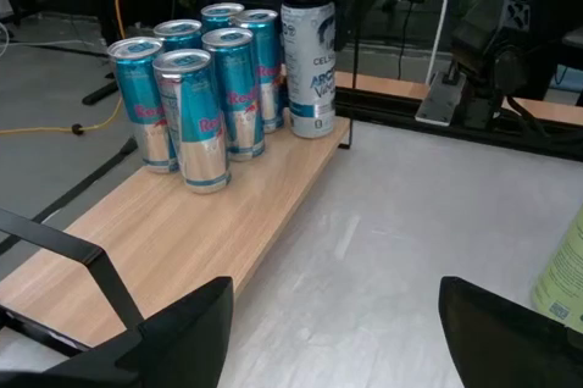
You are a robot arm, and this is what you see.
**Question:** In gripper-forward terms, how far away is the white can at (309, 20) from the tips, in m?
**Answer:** 0.345

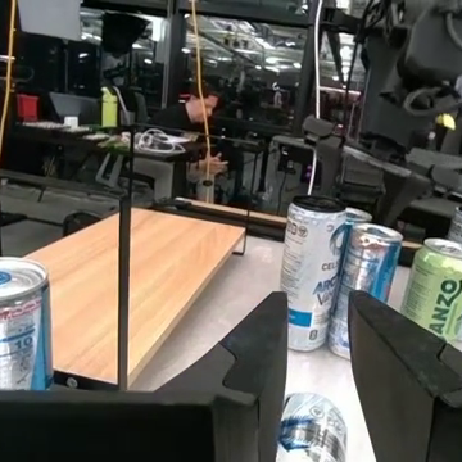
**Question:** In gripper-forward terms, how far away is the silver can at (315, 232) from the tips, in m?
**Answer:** 0.265

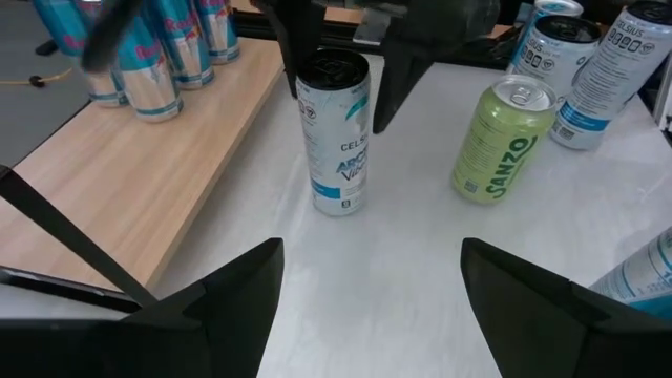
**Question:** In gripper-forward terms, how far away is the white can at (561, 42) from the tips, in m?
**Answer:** 0.213

